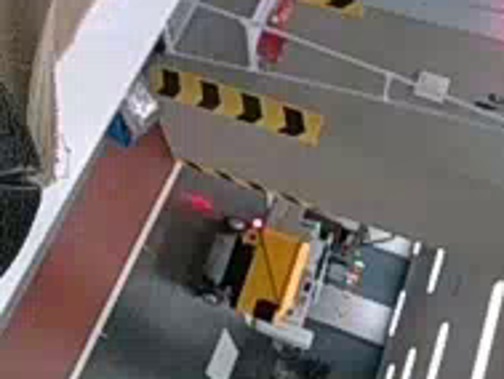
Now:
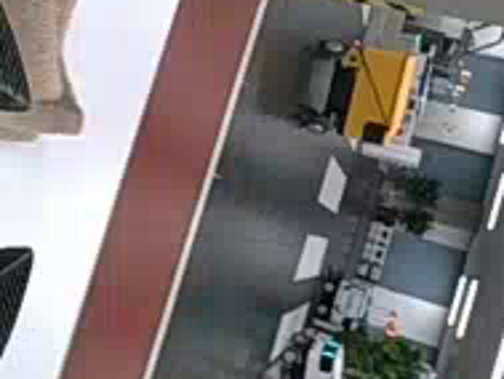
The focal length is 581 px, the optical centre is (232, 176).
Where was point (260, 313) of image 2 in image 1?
out of view
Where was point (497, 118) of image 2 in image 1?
[387, 309]
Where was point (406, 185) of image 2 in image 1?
[299, 366]
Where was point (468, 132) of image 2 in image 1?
[359, 319]
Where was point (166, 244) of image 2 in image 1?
out of view
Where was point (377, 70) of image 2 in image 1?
[273, 251]
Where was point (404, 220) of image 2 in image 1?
out of view
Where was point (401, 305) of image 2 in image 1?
out of view
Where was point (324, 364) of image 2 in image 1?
out of view
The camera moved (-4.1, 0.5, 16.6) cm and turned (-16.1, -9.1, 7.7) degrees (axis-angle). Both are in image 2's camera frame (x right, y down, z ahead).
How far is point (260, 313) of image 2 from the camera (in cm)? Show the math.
Match in image 1: out of view, so can't triangulate
Estimated depth ≈ 529.8 cm
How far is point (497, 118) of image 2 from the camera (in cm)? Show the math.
Match in image 1: (387, 309)
Lens distortion: small
With the camera's turn undone = (387, 309) rotated by (16.1, 9.1, -7.7) degrees = (493, 117)
Parallax in x = 493 - 497 = -4 px, too small to triangulate
Estimated depth ≈ 1368.8 cm
